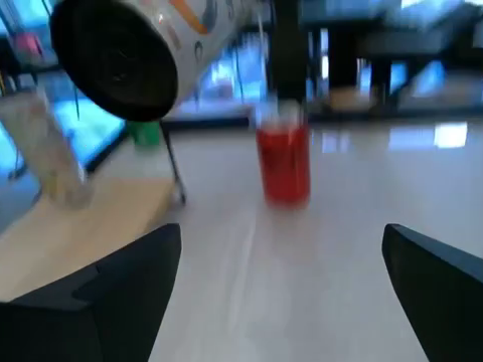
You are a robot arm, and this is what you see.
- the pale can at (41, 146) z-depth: 377 mm
